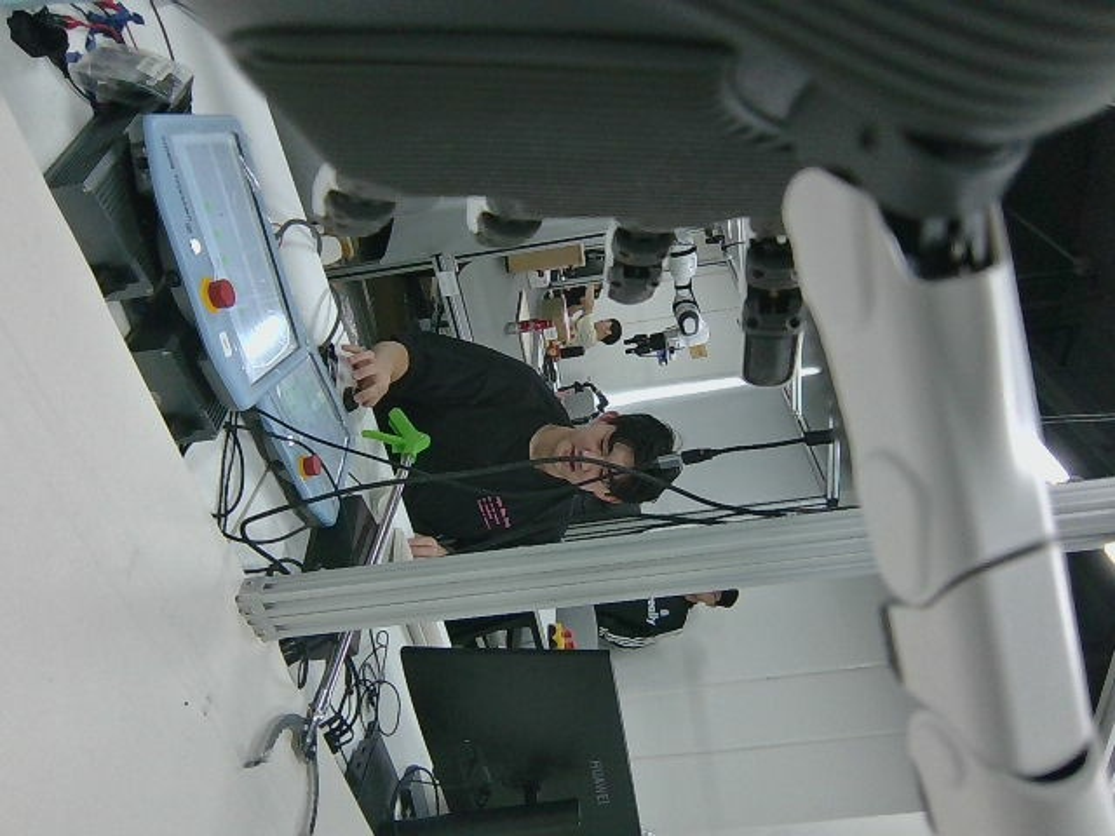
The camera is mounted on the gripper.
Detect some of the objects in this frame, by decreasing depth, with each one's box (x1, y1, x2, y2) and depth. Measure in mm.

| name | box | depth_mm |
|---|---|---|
| green plastic part | [362, 408, 430, 458] | 1436 |
| black computer monitor | [395, 648, 641, 836] | 1239 |
| clear plastic bag | [70, 44, 192, 108] | 791 |

